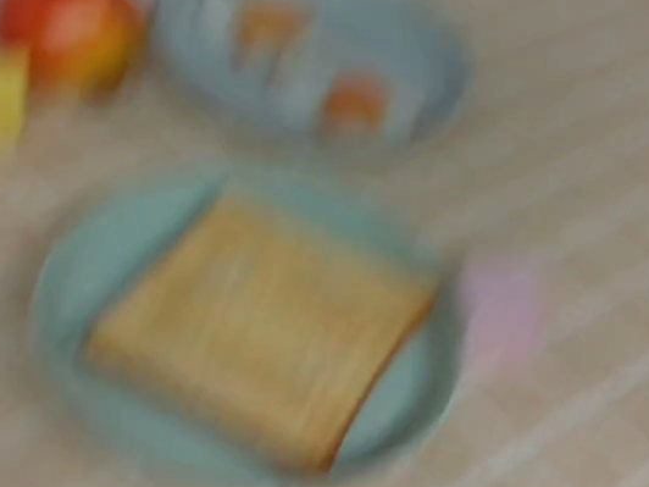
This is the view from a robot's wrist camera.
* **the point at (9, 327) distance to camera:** 487 millimeters
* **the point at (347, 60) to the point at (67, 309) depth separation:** 190 millimeters
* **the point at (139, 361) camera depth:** 444 millimeters
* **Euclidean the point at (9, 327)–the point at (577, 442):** 258 millimeters
